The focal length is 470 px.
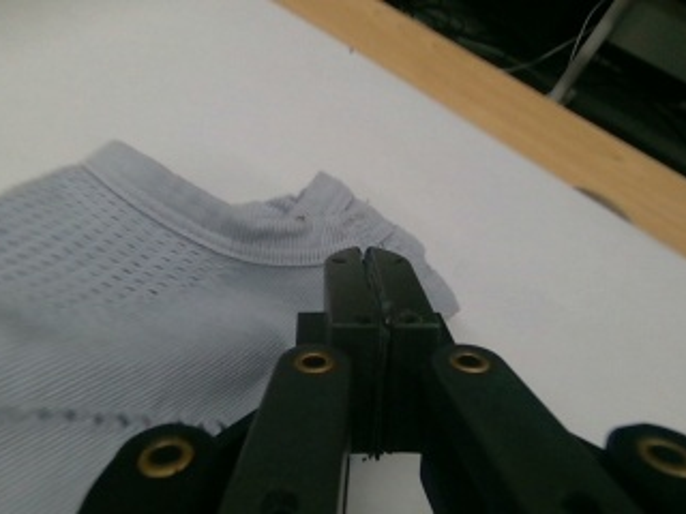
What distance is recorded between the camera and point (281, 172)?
0.188 m

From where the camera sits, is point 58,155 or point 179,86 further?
point 179,86

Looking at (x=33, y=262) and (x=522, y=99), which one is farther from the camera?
(x=522, y=99)

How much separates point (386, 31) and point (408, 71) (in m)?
0.044

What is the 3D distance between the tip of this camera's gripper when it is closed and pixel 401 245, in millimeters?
64

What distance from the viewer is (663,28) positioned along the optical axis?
1260mm

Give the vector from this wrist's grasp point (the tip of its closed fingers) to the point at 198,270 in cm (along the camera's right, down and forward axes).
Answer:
(-4.8, -0.2, 2.7)

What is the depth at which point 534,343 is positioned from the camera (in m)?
0.168

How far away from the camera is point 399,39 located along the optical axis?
304mm

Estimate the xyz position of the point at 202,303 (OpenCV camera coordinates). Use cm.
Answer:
(-4.0, 1.3, 13.2)

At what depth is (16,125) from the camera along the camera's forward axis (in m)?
0.172

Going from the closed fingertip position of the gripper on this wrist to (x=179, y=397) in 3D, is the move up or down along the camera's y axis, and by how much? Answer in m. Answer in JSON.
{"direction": "down", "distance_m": 0.027}

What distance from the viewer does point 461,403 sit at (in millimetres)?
61

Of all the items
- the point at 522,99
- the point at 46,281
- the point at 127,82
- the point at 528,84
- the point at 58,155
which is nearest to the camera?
the point at 46,281

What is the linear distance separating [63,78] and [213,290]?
130mm

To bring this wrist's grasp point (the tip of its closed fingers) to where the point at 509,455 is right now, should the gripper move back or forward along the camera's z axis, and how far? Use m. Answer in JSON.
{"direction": "back", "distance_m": 0.060}

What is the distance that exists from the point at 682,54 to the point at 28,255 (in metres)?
1.616

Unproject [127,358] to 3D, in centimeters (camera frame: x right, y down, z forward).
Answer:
(-5.1, 2.4, 10.8)

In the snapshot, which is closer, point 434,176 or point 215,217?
point 215,217

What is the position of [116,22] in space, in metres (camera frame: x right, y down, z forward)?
(-0.110, -0.114, 0.221)

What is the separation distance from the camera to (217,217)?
0.150m

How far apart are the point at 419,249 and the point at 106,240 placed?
10.7 centimetres

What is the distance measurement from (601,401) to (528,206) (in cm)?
8.6

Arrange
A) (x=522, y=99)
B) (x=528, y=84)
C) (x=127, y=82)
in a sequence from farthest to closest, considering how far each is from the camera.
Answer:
(x=528, y=84)
(x=522, y=99)
(x=127, y=82)

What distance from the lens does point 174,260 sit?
139mm

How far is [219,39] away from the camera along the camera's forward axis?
23.0 cm

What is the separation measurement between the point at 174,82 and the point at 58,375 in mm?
150
